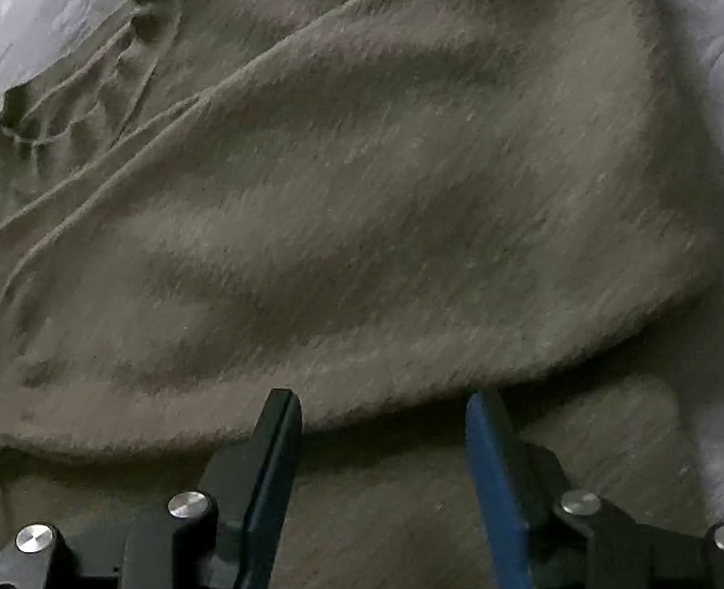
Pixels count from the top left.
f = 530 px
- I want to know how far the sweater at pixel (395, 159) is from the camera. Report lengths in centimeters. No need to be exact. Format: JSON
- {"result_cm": 15}
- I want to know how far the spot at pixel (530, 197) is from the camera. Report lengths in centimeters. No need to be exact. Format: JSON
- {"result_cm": 13}
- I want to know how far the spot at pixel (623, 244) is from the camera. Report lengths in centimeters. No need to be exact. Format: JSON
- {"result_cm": 11}
